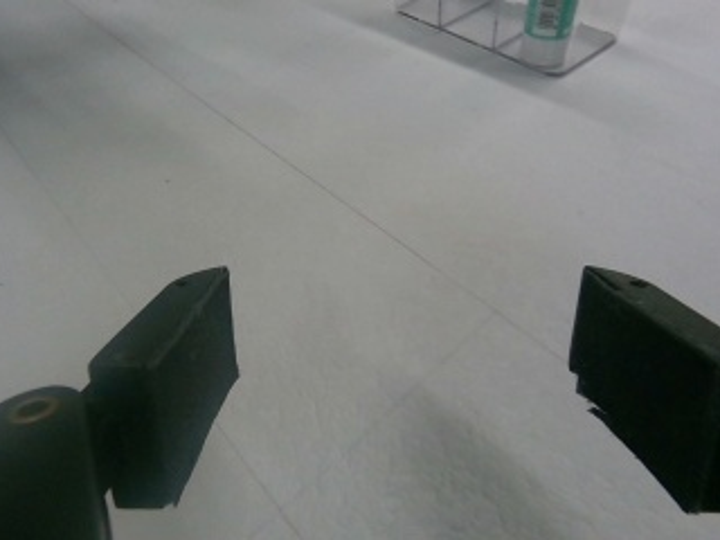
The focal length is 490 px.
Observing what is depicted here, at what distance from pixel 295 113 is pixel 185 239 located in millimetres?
93

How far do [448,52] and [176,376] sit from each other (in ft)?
0.851

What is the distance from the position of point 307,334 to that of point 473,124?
0.439ft

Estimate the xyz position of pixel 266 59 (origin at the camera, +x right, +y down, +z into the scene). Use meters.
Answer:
(-0.055, -0.125, 0.289)

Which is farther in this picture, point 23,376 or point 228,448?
point 23,376

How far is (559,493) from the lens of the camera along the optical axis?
0.427ft

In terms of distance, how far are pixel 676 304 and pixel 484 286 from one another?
94 mm

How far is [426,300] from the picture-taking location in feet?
0.567

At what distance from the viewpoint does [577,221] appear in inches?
7.48

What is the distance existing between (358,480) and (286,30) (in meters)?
0.278

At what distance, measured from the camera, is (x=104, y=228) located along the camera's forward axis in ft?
0.689

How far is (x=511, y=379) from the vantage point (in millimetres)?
152

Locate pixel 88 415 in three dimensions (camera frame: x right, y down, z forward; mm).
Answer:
(-36, 19, 64)

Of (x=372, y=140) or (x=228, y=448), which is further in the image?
(x=372, y=140)

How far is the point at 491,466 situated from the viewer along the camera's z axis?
136mm

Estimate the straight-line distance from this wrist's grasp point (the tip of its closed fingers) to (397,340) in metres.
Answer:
0.053

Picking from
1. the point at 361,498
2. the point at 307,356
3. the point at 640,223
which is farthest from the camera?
the point at 640,223

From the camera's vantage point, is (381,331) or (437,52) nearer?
(381,331)

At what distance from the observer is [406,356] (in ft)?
0.523

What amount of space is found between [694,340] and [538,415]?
81 millimetres

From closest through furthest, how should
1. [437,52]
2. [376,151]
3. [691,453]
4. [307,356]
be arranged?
[691,453] < [307,356] < [376,151] < [437,52]

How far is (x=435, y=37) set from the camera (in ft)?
0.952

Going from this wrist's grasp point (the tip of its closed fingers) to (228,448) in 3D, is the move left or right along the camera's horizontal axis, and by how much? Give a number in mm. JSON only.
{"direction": "left", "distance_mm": 48}

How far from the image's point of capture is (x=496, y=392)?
14.9cm

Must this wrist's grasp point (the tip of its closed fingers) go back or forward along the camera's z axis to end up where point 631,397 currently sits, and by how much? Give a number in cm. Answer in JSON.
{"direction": "back", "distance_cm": 3.0}

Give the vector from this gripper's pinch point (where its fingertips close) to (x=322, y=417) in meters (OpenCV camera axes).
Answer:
(-0.020, 0.036, 0.036)

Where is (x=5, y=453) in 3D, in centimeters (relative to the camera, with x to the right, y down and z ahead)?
(-4.1, 2.1, 5.5)
